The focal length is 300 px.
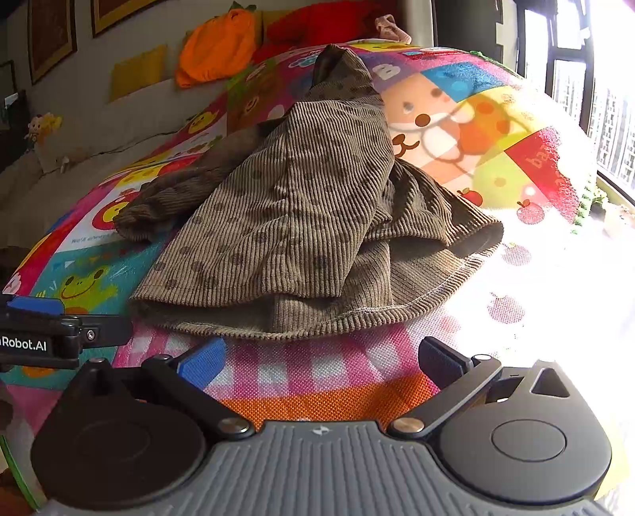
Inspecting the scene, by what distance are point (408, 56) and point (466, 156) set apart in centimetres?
25.0

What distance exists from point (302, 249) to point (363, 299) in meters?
0.056

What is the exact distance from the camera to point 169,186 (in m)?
0.276

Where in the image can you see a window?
(575, 79)

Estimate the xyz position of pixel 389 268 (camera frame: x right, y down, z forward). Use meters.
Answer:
(0.050, 0.000, 0.213)

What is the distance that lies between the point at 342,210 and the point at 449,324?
4.81 inches

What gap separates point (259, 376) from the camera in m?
0.162

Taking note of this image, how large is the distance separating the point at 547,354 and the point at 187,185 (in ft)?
1.146

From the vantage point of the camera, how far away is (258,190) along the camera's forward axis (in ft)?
0.880

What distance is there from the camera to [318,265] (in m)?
0.200

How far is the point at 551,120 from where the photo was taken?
0.804ft

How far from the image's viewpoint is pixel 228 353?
17.3 centimetres

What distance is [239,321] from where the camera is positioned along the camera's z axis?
186mm

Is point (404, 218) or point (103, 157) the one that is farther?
point (103, 157)

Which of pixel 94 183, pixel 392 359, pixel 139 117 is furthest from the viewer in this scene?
pixel 139 117

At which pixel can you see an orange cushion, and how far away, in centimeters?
[218, 47], 93.5 centimeters

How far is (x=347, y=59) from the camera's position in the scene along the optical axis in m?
0.370

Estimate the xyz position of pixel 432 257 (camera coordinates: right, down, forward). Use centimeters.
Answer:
(9.0, -0.9, 22.9)

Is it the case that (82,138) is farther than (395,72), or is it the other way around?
(82,138)
